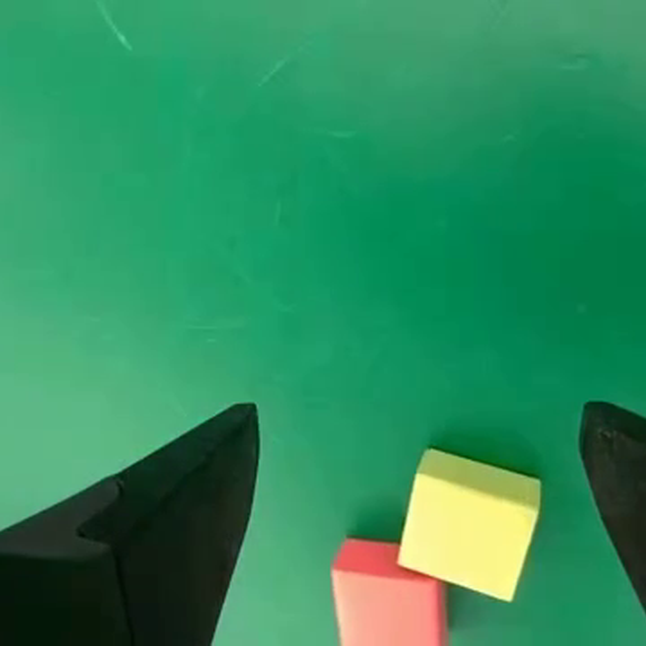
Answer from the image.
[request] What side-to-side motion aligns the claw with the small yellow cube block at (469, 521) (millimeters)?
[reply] 17 millimeters to the right
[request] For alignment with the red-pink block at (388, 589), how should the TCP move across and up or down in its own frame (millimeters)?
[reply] 3 millimeters to the left; 71 millimeters down
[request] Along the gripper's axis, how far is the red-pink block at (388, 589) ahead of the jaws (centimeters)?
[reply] 3.1 centimeters
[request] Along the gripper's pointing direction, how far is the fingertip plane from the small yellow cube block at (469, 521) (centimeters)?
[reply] 2.4 centimeters
